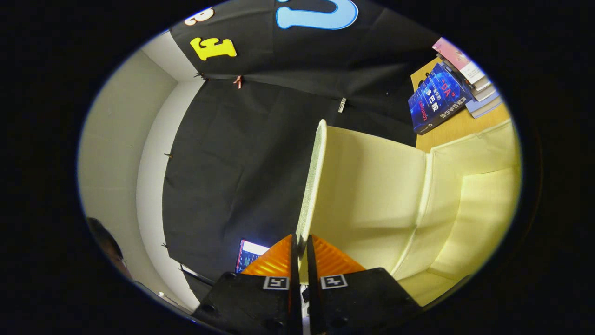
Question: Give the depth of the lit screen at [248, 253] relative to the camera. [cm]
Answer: 65.8cm.

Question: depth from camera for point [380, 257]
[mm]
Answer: 172mm.

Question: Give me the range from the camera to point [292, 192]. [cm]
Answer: 84.2cm.

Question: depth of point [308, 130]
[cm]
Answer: 85.4cm.

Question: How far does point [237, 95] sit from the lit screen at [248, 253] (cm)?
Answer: 119.1cm.

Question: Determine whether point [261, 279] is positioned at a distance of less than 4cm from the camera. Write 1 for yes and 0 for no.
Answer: 0

